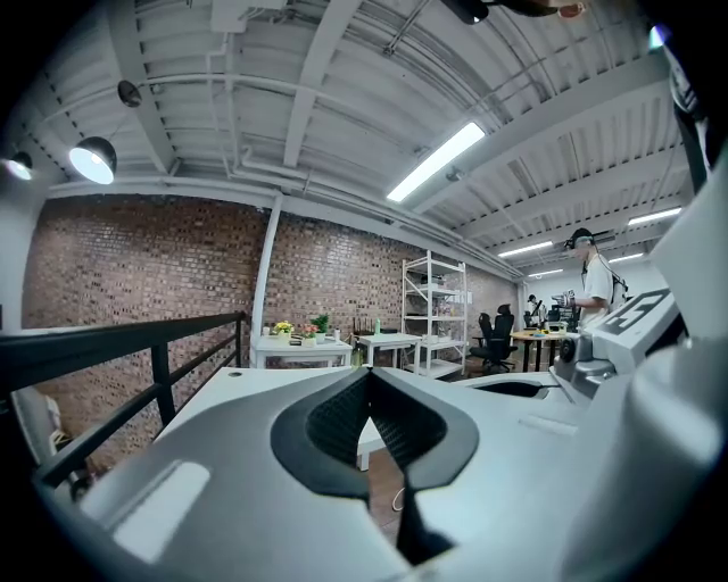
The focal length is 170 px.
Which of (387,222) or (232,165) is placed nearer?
(232,165)

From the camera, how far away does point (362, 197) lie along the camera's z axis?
6.478ft

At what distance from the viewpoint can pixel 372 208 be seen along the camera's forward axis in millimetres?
2211

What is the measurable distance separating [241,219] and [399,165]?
6.709 feet

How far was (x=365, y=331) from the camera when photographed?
2.33 metres

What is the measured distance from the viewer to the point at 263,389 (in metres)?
0.52

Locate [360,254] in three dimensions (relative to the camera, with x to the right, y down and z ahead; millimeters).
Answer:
(-80, -522, 2464)

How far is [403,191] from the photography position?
1.67m

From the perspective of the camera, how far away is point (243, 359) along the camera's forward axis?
1618 millimetres

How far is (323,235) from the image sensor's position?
2.22 m

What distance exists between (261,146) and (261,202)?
2.242 ft

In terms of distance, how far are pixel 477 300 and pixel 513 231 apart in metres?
1.93

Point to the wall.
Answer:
[137, 262]

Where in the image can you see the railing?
[114, 339]

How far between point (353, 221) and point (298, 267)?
3.488ft

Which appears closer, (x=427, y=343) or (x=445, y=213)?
(x=427, y=343)

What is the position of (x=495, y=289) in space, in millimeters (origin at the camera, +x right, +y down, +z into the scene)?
(4098, -20, 4698)

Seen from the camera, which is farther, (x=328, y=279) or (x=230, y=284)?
(x=328, y=279)

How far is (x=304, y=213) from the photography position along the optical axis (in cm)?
209.9
